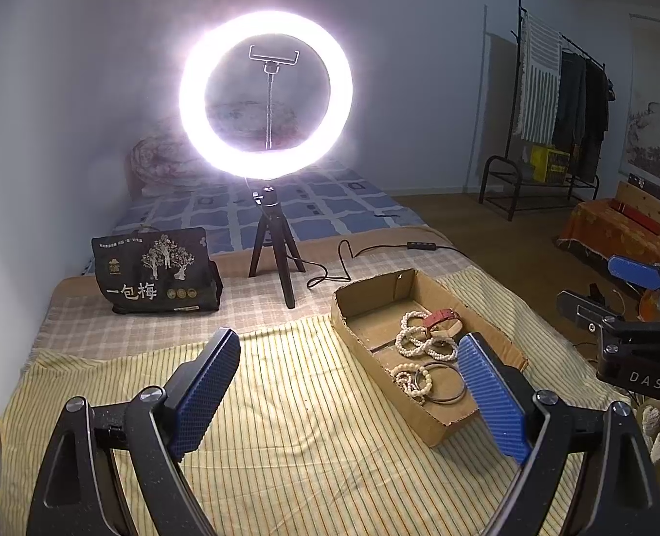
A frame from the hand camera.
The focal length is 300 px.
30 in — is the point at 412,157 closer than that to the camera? no
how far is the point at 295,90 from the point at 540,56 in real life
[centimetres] about 203.0 cm
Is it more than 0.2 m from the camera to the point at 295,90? yes
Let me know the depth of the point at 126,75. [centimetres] about 84.1 cm
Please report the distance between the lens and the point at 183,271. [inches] about 17.8 in
